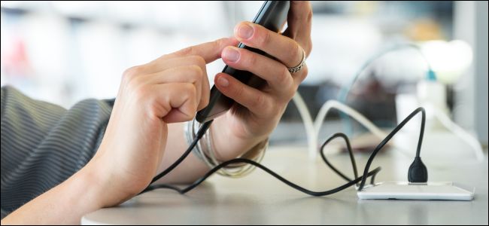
Query: Depth of the white charging dock at (417, 192) from the viewer?
A) 0.785 meters B) 1.501 meters
Result: A) 0.785 meters
Query: depth of the spot at pixel (62, 164)
A) 1.089 meters B) 0.516 meters
Result: A) 1.089 meters
Query: Tell me the distance from the camera to the black charging cable at (413, 171).
A) 1.506 meters B) 2.638 meters C) 0.859 meters D) 0.490 meters
Result: C) 0.859 meters
Query: Find which of the spot at pixel (251, 126) and the spot at pixel (164, 108) lies farther from the camera.
A) the spot at pixel (251, 126) B) the spot at pixel (164, 108)
Result: A) the spot at pixel (251, 126)
